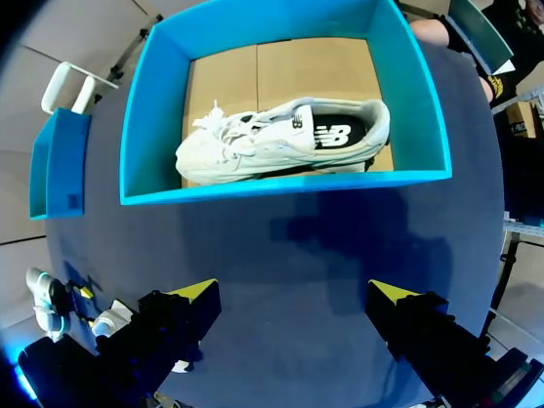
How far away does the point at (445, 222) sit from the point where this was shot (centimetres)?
Approximately 26.3 centimetres.

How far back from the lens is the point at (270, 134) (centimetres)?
About 21.0 centimetres from the camera.

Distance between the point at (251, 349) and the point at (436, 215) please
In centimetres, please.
Around 42.8 centimetres.

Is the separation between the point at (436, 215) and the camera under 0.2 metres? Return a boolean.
False

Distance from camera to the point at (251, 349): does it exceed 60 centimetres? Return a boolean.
False

